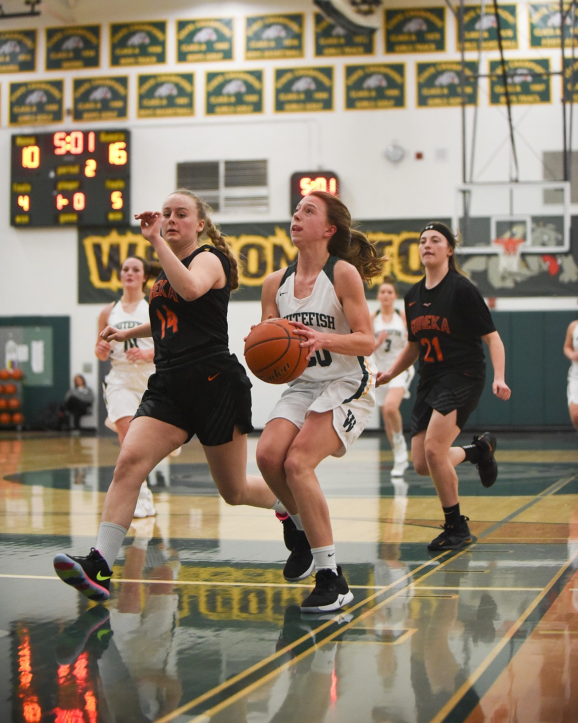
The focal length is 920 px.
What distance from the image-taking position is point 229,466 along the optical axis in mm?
4254

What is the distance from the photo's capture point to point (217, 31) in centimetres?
1820

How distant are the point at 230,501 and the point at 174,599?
0.56 meters

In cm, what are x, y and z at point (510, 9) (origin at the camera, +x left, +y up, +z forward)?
(-418, 663, 1736)

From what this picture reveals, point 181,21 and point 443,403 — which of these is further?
point 181,21

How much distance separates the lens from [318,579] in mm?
3938

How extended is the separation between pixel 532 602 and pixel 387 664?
115 cm

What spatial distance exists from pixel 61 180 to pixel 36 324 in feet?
10.1

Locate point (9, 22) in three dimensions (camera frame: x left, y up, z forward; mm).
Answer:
(5778, 6992, 19016)

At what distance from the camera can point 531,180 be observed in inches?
677

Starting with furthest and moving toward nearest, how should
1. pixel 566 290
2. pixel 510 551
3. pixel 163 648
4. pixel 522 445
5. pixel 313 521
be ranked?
pixel 566 290 → pixel 522 445 → pixel 510 551 → pixel 313 521 → pixel 163 648

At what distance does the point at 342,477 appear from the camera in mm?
9523

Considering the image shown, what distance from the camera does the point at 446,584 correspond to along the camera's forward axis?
438 cm

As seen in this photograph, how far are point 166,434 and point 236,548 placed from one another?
1586 millimetres

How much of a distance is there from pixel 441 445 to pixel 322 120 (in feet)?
44.5

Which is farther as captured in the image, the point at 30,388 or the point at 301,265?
the point at 30,388

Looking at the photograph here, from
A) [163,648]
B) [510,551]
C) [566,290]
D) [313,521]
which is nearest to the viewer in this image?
[163,648]

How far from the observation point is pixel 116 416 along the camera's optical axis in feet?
22.7

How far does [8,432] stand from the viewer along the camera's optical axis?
60.0 ft

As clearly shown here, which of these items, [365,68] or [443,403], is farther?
[365,68]

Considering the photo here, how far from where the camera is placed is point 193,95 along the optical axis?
60.0ft

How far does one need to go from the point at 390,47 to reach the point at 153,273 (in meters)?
12.3

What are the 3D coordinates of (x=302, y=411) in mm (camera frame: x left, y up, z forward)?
(-60, -227, 4219)
